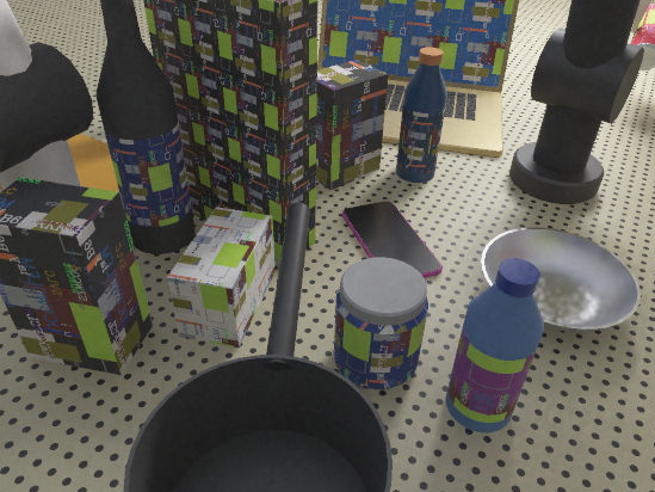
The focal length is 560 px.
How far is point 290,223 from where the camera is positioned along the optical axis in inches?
20.67

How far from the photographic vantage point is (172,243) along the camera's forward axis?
66.9 centimetres

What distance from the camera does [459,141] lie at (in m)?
0.89

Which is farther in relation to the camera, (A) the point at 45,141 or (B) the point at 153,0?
(B) the point at 153,0

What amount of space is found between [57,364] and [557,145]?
654 millimetres

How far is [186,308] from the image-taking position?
0.54m

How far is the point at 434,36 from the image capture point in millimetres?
1037

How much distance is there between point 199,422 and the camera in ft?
1.45

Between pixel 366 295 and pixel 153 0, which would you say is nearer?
pixel 366 295

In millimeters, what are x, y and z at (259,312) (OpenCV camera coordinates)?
(-72, 70, 601)

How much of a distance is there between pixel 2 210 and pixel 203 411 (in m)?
0.23

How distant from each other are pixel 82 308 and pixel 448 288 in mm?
376

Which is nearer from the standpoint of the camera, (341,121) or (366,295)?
(366,295)

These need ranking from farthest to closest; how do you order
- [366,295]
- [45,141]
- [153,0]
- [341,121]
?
[341,121], [153,0], [45,141], [366,295]

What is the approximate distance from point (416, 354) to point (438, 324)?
0.09 m

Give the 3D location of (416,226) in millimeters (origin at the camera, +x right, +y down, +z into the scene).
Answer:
(116, -25, 729)

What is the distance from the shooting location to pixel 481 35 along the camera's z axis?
1.02m

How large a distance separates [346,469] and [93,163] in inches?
21.90

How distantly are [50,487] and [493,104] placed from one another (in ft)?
2.88

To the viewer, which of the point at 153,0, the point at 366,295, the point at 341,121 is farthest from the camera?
the point at 341,121

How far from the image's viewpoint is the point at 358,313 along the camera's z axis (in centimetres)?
47.2

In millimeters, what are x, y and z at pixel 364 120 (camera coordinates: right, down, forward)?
(50, -170, 762)

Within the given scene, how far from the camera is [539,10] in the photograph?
5.006ft
